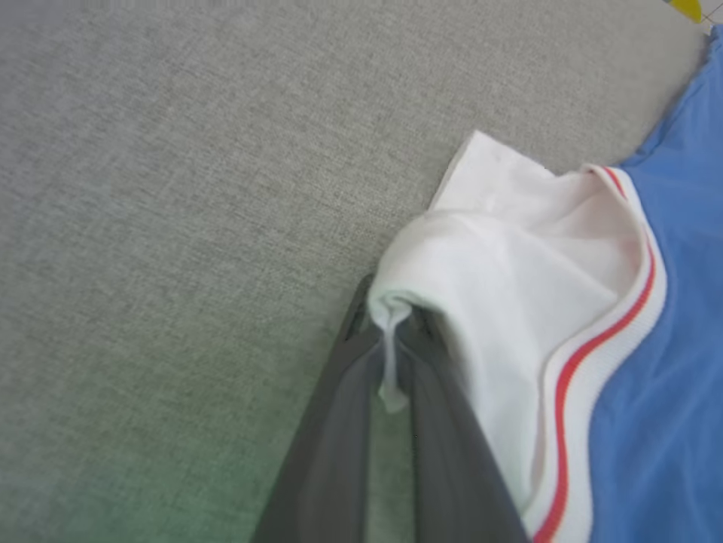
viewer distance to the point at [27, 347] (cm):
8.9
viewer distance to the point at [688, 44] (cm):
21.6
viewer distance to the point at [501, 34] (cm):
15.6
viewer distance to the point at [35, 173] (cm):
9.8
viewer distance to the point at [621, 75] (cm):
17.3
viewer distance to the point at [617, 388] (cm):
12.4
